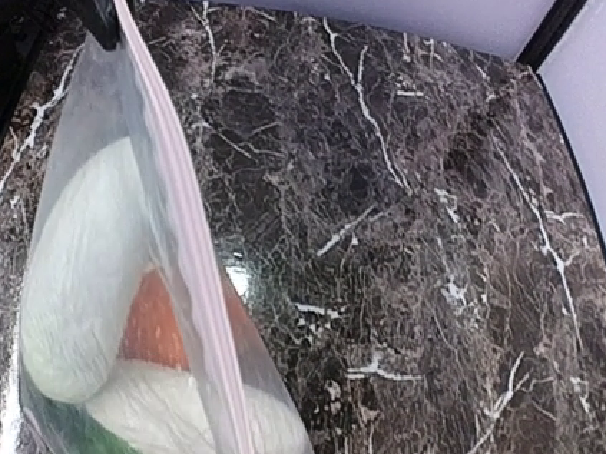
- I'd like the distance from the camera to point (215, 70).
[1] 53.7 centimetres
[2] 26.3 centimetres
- 1
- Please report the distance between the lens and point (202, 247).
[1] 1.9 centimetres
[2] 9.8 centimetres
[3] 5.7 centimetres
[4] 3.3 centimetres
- 2
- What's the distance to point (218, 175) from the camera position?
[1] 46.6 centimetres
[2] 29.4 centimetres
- 1
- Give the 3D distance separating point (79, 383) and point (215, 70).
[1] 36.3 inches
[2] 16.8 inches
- 2
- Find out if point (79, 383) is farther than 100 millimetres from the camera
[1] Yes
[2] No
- 1
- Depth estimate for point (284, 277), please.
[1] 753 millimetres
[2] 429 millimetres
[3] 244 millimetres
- 2
